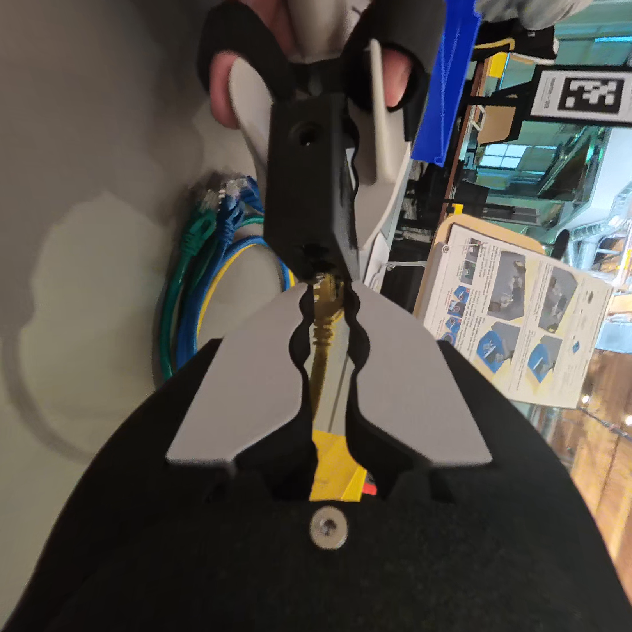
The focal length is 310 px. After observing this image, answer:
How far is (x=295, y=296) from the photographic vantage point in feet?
0.38

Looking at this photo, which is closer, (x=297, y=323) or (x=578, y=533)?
(x=578, y=533)

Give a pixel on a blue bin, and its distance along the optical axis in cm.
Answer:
[456, 57], 43.4 cm

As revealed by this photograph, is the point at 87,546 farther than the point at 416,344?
No

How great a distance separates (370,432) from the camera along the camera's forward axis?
0.225 feet

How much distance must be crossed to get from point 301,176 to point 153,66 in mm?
107

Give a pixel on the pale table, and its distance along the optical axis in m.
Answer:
[59, 138], 0.126 m

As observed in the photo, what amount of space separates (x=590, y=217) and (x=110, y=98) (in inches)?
246.76

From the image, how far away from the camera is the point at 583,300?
0.62 meters

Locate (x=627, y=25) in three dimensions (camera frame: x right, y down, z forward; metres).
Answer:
(4.555, -4.230, 4.260)

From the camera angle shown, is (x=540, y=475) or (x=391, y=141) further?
(x=391, y=141)

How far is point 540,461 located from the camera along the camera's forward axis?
2.40 inches

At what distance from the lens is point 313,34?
0.13 metres

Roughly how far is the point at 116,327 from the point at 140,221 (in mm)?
56

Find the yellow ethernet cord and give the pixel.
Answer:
(324, 324)

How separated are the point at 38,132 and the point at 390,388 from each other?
15.4 cm

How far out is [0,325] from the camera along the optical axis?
12.6 centimetres

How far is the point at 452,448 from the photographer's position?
0.06 meters

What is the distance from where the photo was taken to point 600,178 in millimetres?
4232

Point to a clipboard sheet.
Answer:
[517, 324]

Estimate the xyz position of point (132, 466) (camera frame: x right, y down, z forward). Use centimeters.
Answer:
(-3.6, 2.9, 6.4)
